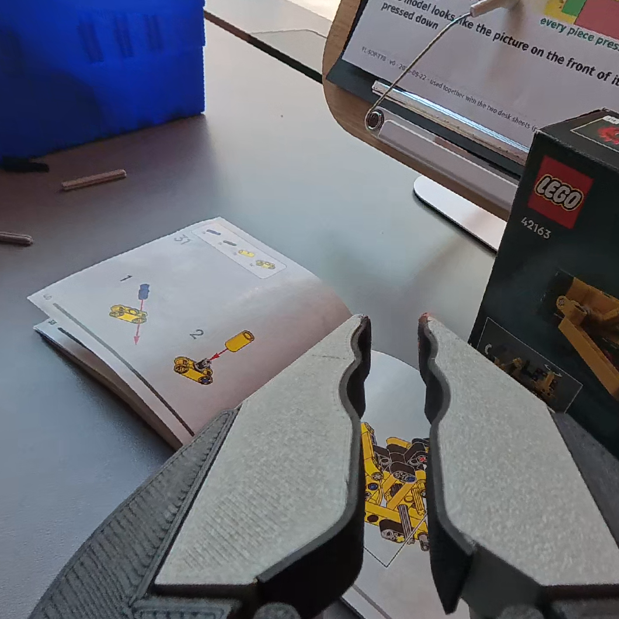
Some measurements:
camera range to the point at (131, 409): 21.6 centimeters.
lens-to-point at (18, 134) distance: 35.8 centimeters.
the open instruction booklet @ (200, 308) z distance from camera: 22.2 centimeters.
distance from camera to the bin @ (18, 59): 33.6 centimeters.
the point at (207, 560) camera distance: 6.6 centimeters.
the open instruction booklet @ (200, 308) distance from the bin @ (18, 59): 21.8 centimeters.
